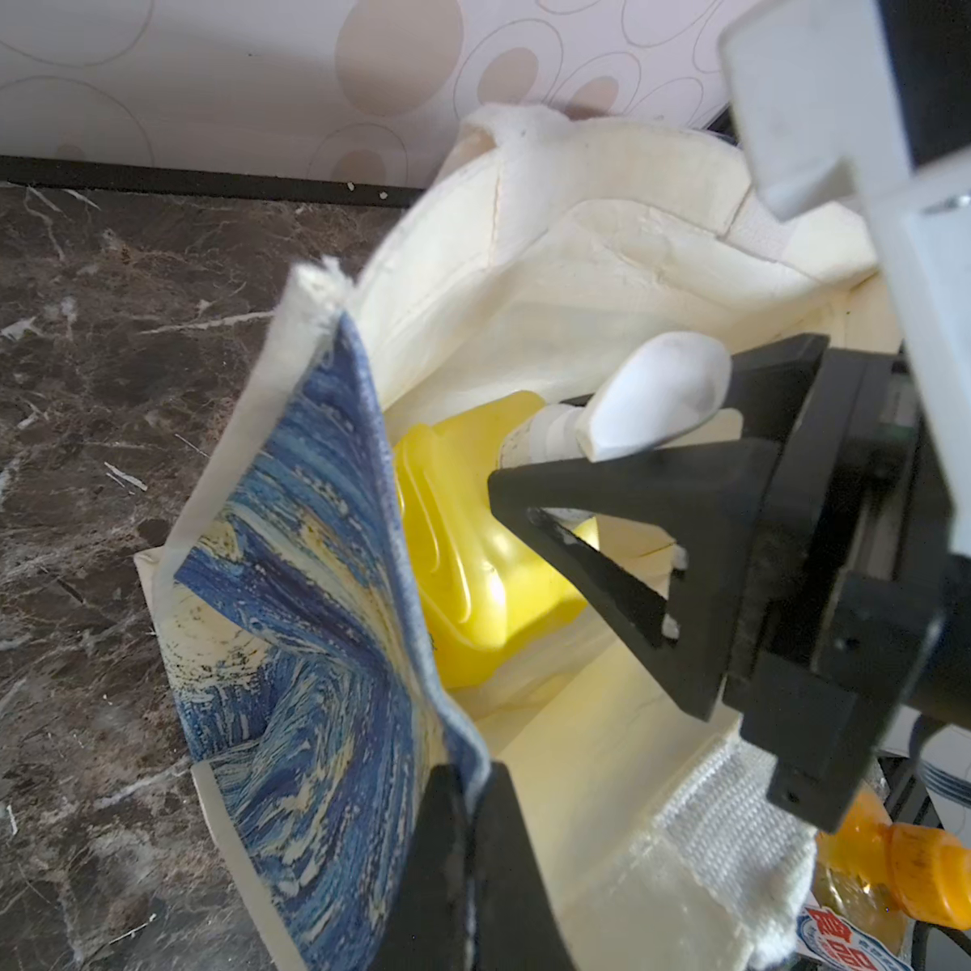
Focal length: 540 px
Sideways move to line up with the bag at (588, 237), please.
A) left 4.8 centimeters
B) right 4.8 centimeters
B) right 4.8 centimeters
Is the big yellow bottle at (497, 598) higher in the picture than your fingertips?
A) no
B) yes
B) yes
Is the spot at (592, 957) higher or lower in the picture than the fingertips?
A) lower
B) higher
A) lower
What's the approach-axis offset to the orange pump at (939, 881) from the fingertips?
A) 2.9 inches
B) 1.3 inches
A) 2.9 inches
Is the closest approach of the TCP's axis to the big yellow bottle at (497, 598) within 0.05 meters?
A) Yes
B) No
A) Yes
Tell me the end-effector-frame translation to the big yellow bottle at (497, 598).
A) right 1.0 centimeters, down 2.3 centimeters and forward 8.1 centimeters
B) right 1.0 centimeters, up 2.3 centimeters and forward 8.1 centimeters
A) right 1.0 centimeters, down 2.3 centimeters and forward 8.1 centimeters
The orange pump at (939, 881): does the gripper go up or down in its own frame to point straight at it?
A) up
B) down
B) down
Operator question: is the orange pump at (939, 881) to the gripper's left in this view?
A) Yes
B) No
B) No
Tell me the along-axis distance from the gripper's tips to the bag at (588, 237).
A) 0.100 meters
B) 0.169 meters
B) 0.169 meters
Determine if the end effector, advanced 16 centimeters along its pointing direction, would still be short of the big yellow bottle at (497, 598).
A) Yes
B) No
B) No
